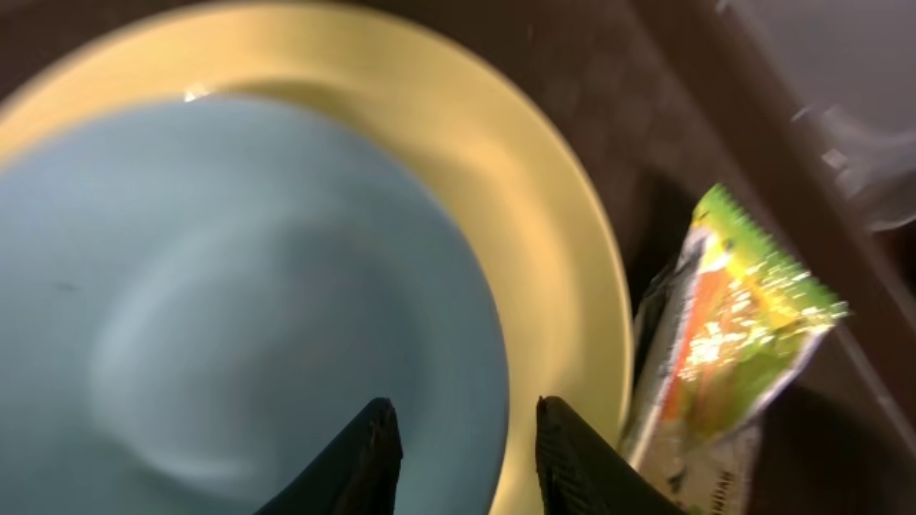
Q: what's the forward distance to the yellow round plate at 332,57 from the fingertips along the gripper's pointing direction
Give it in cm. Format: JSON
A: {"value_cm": 7.7}
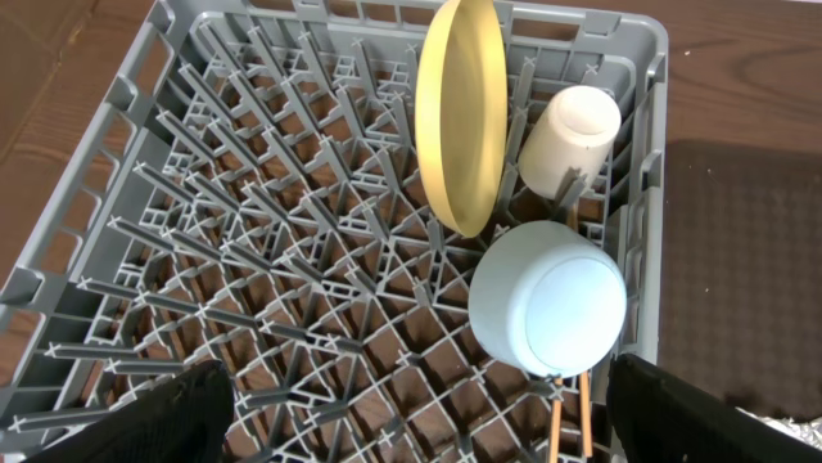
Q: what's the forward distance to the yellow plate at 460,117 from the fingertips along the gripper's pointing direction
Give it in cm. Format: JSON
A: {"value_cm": 29.3}
